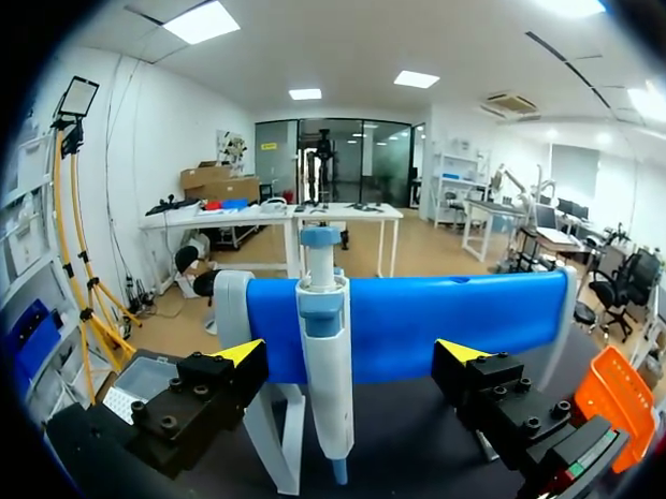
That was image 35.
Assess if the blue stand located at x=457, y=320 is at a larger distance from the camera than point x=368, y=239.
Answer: No
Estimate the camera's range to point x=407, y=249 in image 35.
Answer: 9.9 ft
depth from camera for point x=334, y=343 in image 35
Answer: 0.3 ft
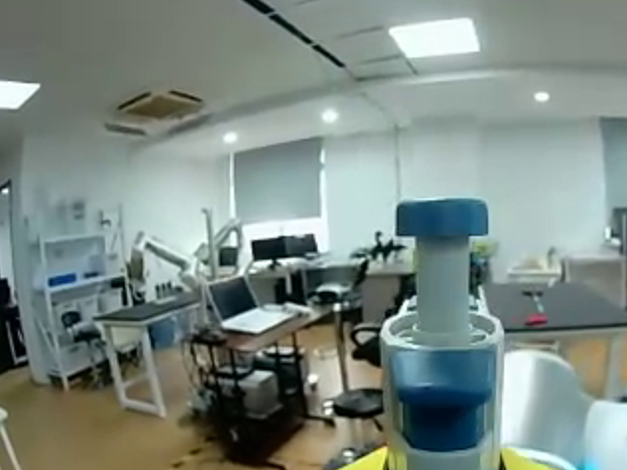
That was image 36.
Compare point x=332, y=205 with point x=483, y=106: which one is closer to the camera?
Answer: Point x=483, y=106
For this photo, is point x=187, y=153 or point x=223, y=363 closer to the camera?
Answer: Point x=223, y=363
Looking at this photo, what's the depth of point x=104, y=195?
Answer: 15.2 ft
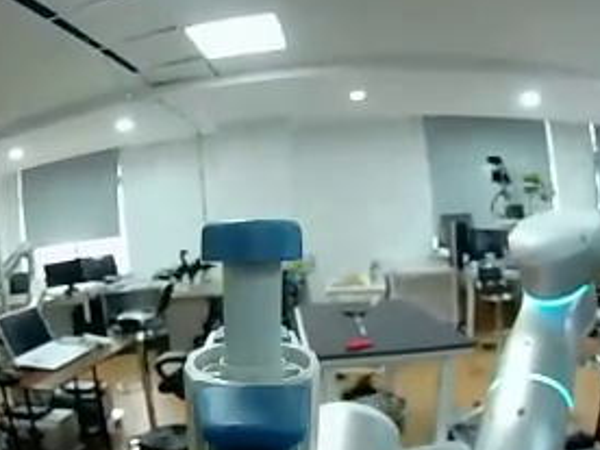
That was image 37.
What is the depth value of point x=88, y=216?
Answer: 18.3 ft
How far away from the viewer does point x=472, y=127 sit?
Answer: 17.5 ft
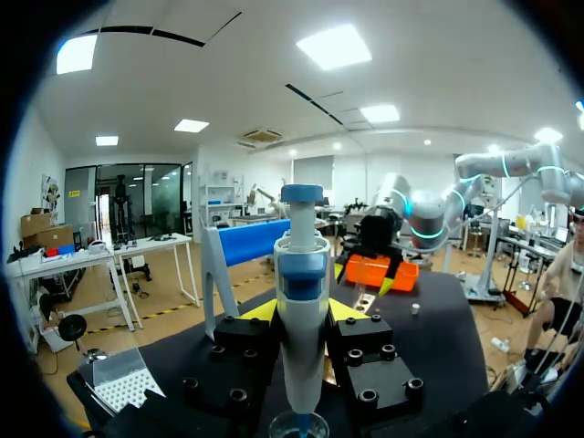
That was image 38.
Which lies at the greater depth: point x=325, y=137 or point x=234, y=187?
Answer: Point x=234, y=187
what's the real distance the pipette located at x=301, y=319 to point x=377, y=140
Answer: 15.8 ft
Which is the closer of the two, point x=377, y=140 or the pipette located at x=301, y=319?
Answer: The pipette located at x=301, y=319
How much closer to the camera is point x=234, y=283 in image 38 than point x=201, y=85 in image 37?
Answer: 4.4 ft
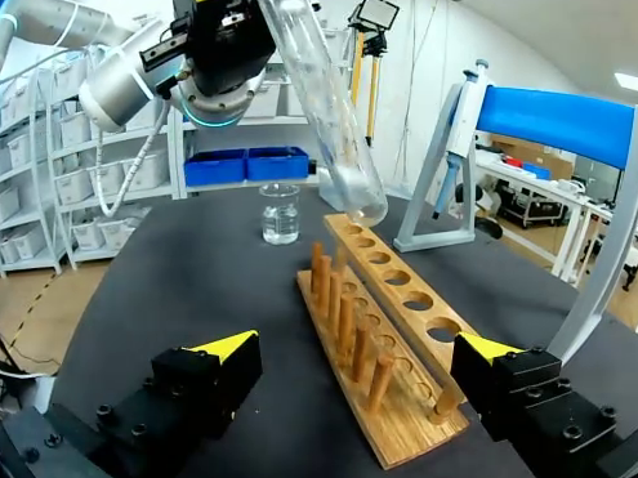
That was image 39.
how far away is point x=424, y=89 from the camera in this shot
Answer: 7.7 ft
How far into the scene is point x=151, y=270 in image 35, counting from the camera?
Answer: 6.0 ft
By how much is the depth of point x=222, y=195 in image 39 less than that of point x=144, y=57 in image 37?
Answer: 8.0 ft
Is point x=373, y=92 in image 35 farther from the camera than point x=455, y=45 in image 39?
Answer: Yes
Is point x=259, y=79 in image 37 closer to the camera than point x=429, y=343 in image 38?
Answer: No
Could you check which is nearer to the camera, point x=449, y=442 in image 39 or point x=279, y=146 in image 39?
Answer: Point x=449, y=442 in image 39
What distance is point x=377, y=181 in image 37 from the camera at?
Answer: 17.6 ft
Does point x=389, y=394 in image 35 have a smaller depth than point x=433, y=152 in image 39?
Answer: Yes
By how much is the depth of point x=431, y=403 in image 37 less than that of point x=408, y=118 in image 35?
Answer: 6.1 ft
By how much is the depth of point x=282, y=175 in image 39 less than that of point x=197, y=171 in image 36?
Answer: 14.5 ft
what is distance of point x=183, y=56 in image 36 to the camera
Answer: 9.6 ft
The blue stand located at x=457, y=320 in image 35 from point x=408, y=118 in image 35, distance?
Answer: 19.8 ft
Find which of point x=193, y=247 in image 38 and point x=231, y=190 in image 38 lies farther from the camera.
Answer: Point x=231, y=190 in image 38
